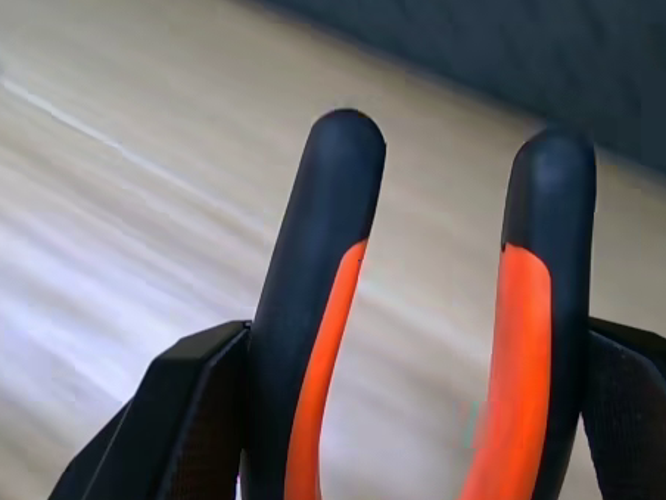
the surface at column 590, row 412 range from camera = 3.3 in
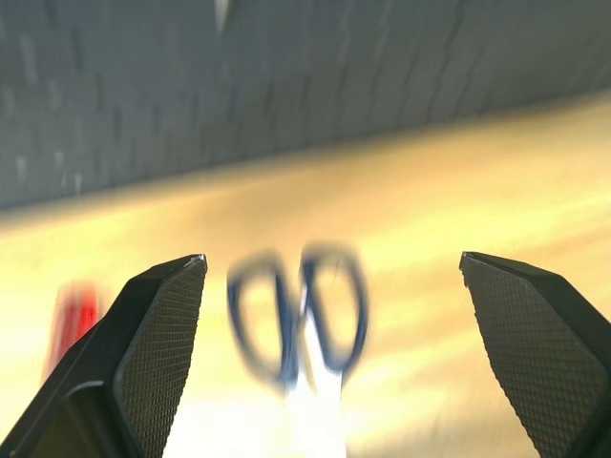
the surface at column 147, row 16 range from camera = 7.5 in
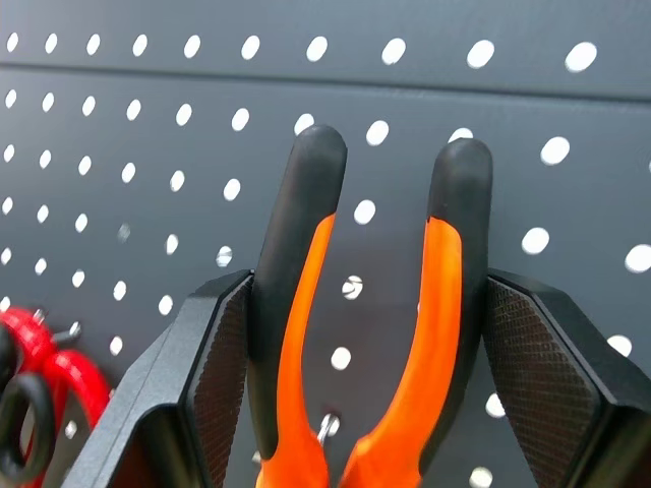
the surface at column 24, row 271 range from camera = 6.9 in
